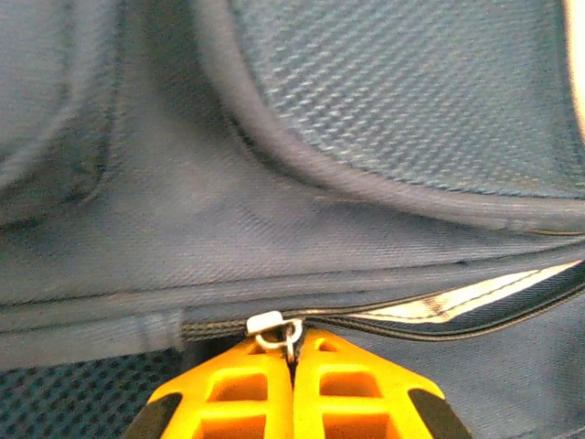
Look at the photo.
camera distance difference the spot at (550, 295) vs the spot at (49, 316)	3.3 centimeters.
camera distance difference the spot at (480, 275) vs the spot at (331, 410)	3.5 centimeters.
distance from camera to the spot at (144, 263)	7.4 centimeters.
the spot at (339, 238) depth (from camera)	8.3 centimeters.
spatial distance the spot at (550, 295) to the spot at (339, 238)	7.2 centimeters.
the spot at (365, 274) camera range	8.5 centimeters.
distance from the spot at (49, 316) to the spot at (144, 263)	2.2 centimeters.
